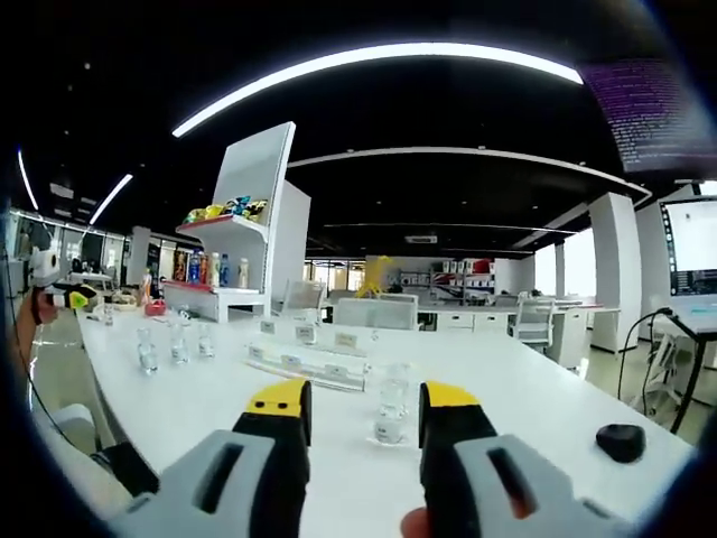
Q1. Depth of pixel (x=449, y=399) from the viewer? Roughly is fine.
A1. 9 cm, roughly.

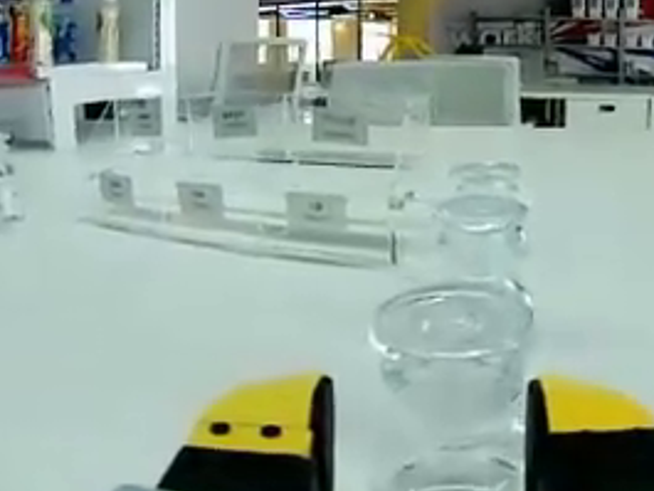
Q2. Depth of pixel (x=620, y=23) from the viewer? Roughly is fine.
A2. 457 cm, roughly.

